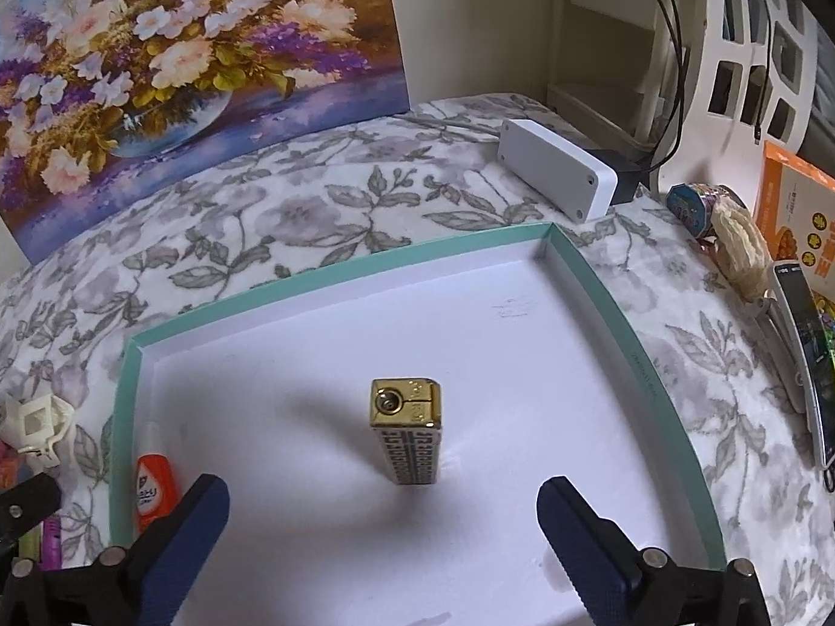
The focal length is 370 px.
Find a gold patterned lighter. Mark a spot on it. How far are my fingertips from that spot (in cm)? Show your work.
Where the fingertips would meet: at (382, 471), depth ~ 12.9 cm
Gold patterned lighter: at (404, 407), depth ~ 10.5 cm
Ahead = object depth - fingertip depth = 10.5 - 12.9 = -2.4 cm
Right of the fingertips ~ 0.6 cm
Down from the fingertips ~ -2.5 cm
Distance = sqrt(ahead**2 + right**2 + down**2) = sqrt((-2.4)**2 + 0.6**2 + (-2.5)**2) = 3.5 cm
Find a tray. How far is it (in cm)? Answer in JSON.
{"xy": [347, 599], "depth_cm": 14.8}
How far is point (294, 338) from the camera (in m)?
0.221
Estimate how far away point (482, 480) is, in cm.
16.8
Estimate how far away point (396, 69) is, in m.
0.326
